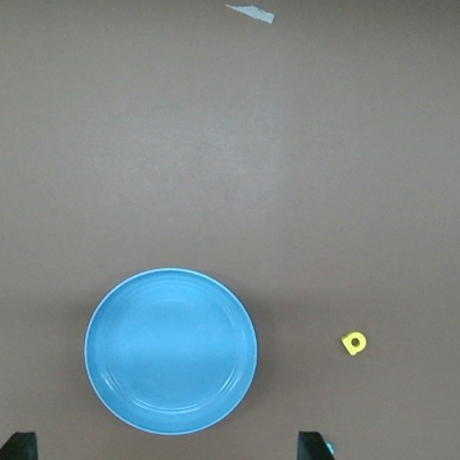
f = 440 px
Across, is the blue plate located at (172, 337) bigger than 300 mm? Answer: Nope
